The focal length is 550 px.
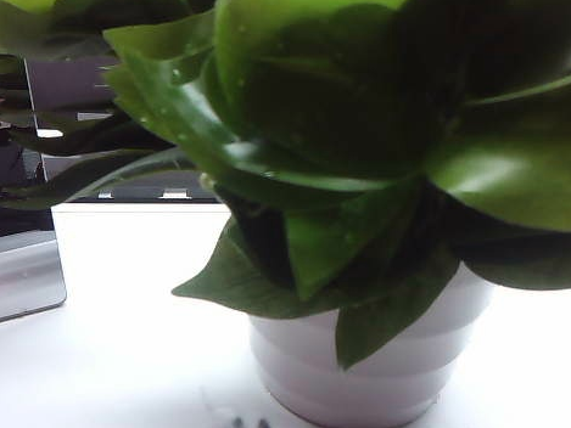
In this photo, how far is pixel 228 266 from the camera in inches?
7.04

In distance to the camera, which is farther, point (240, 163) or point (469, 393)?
point (469, 393)

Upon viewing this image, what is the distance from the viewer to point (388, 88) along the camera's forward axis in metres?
0.136

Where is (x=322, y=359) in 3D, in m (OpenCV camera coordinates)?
(0.017, 0.068, 0.258)

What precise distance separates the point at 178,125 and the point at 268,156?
0.023 metres

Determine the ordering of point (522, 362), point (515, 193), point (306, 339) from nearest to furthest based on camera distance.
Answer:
1. point (515, 193)
2. point (306, 339)
3. point (522, 362)

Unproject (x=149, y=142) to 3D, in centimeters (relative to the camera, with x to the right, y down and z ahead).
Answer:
(-4.9, -2.6, 20.3)

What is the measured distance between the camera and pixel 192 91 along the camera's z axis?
0.136 meters

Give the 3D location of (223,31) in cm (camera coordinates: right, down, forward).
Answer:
(-1.4, -4.0, 12.2)

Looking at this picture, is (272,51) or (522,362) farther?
(522,362)

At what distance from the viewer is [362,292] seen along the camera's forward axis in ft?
0.544

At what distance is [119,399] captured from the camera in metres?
0.311

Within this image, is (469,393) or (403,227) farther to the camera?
(469,393)

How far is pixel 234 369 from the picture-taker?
1.100ft

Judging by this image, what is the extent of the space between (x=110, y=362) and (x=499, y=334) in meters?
0.255

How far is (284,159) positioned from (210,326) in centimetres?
25.2

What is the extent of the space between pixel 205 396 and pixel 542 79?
0.255 m

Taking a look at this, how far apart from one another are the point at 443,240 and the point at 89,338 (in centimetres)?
26.1

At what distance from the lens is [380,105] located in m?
0.137

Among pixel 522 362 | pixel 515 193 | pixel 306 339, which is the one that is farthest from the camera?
pixel 522 362

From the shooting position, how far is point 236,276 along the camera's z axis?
17.7 centimetres

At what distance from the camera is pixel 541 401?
0.322m

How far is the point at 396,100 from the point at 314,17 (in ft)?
0.096
